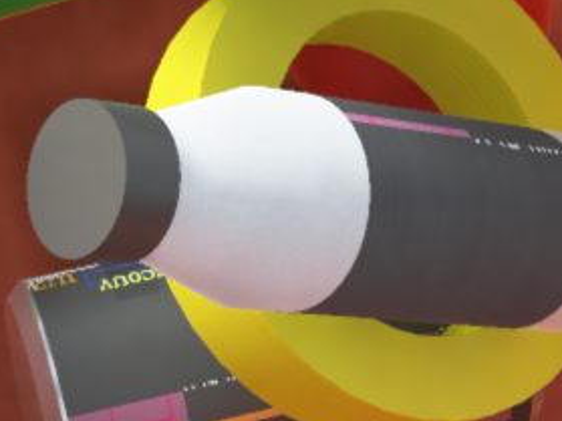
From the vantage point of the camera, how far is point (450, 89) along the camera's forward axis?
58.4 cm

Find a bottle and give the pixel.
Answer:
(341, 208)

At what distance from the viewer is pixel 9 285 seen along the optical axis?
646 millimetres

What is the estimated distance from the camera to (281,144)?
18.31 inches

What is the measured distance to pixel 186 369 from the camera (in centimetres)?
57.2

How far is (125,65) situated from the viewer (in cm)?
67.5

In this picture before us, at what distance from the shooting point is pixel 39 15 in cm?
67.8

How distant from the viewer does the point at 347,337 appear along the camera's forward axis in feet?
1.725

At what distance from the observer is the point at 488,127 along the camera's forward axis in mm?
514
